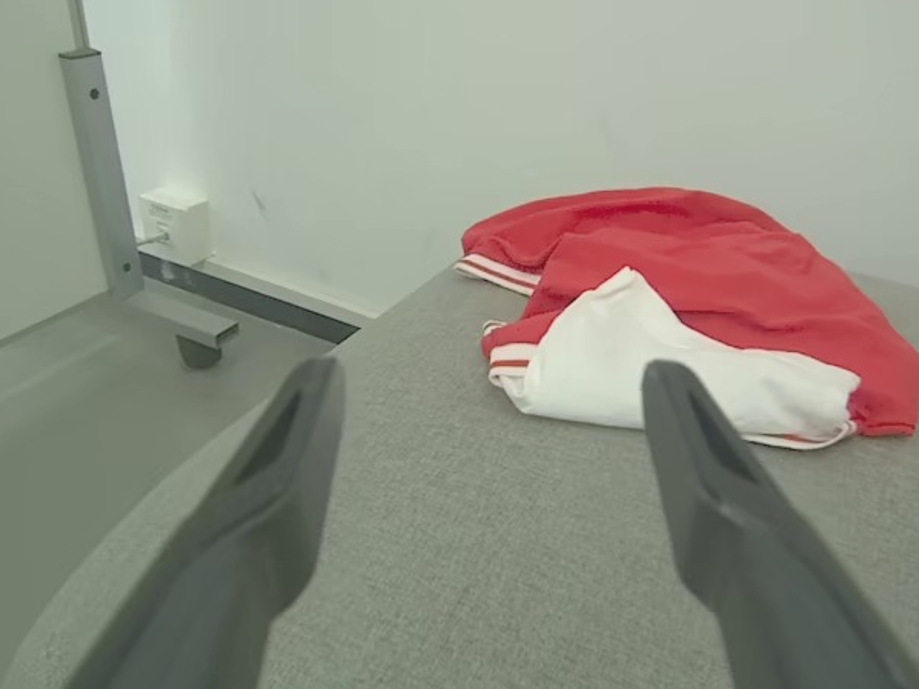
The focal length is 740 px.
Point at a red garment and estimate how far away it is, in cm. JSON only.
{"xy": [733, 269], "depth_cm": 39.1}
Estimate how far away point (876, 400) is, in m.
0.327
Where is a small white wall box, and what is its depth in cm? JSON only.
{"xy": [174, 211], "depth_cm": 101.3}
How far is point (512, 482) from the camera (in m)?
0.309
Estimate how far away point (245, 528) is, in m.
0.076
